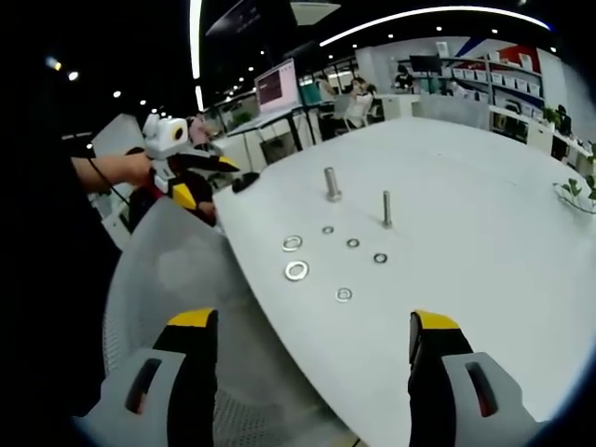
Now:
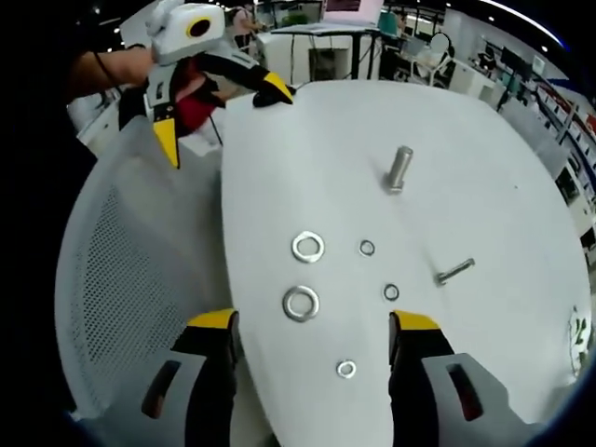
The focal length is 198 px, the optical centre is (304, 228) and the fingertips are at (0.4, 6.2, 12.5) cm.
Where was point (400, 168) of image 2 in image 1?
[332, 181]
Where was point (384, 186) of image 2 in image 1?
[328, 199]
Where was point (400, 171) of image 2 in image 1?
[333, 184]
